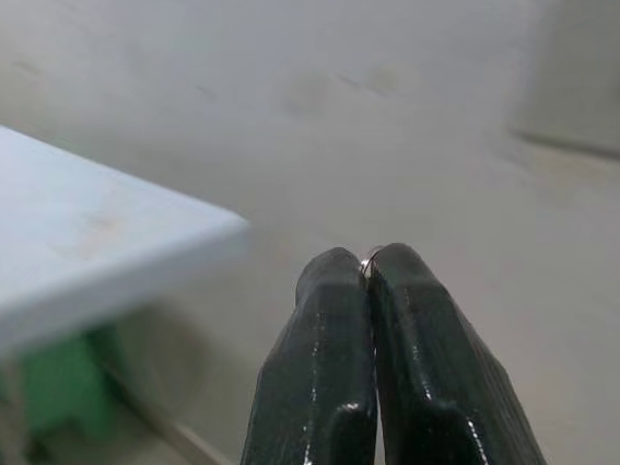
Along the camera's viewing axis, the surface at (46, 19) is 900 mm out.
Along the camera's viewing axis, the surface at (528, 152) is 395 mm out.
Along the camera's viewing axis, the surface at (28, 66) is 982 mm out.
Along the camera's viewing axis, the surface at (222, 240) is 502 mm out.
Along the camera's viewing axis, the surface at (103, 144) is 908 mm out.
